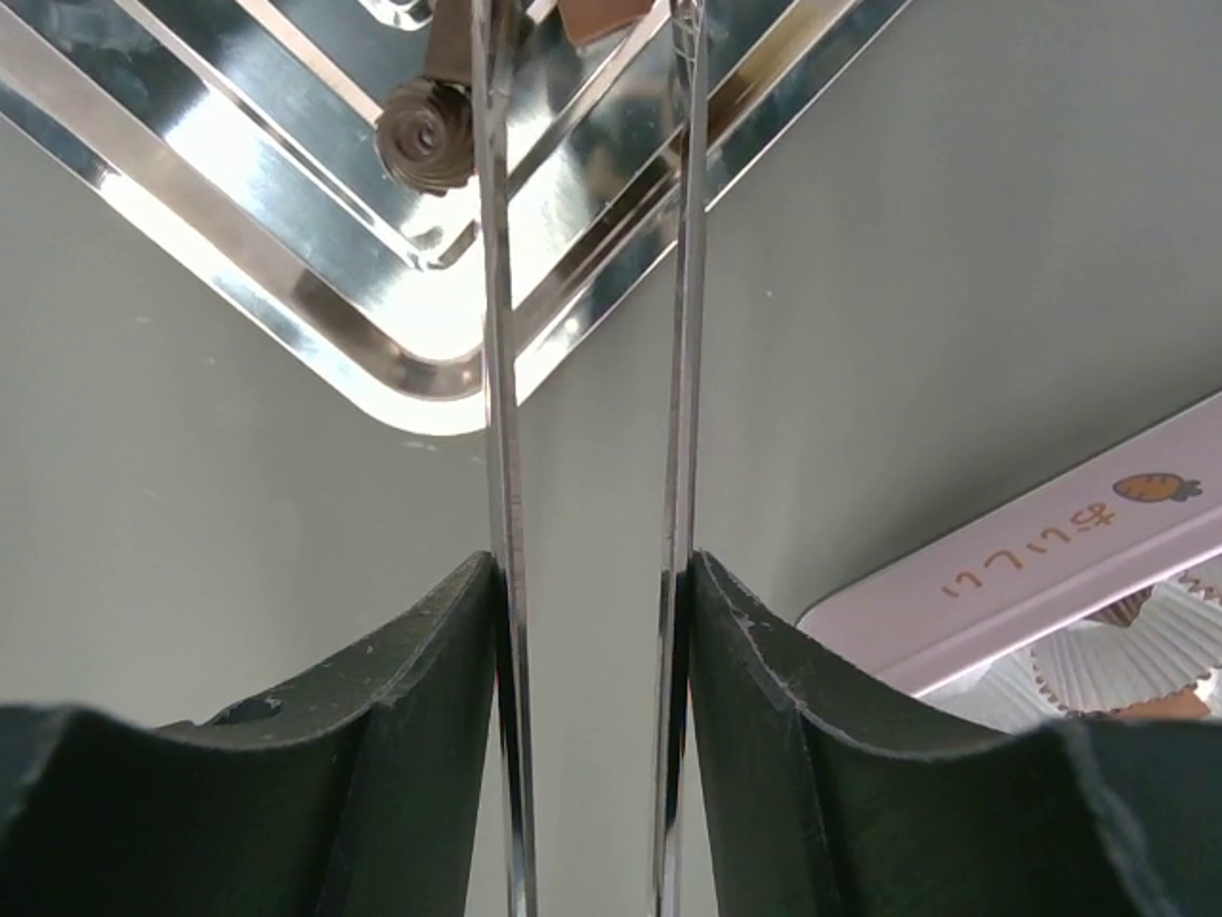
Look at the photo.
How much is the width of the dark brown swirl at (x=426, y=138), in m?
Just about 0.024 m.
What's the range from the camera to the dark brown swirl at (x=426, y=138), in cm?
18.8 cm or so.
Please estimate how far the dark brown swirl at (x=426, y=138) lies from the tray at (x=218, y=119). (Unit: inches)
I get 2.4 in.
